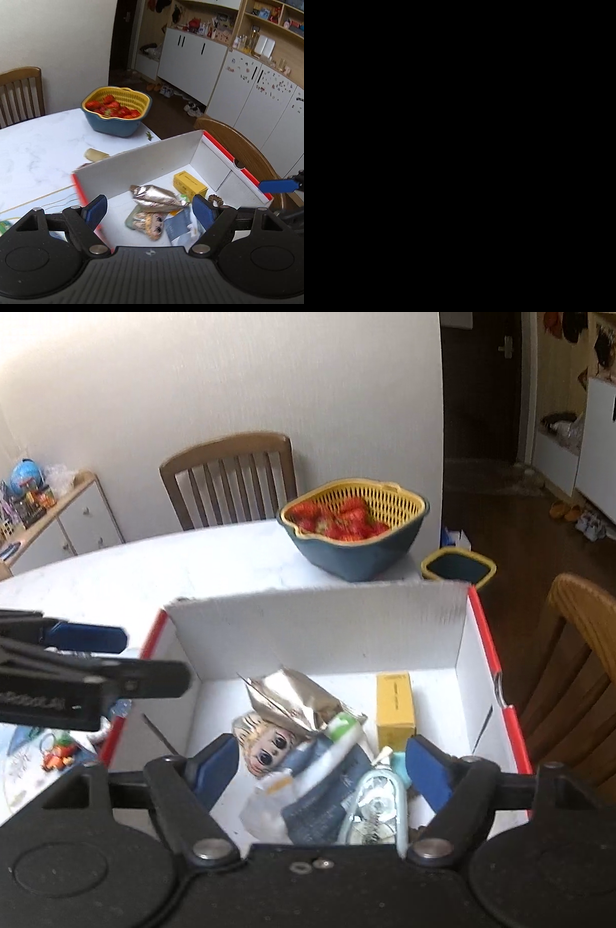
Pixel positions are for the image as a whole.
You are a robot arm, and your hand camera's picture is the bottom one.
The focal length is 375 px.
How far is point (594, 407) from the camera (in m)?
1.377
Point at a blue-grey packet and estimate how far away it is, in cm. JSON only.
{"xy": [323, 798], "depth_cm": 25.4}
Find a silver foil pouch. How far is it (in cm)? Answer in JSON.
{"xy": [290, 698], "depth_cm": 29.5}
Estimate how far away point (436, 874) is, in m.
0.050
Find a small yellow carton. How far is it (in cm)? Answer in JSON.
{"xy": [395, 708], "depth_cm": 29.4}
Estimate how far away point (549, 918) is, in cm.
3.5
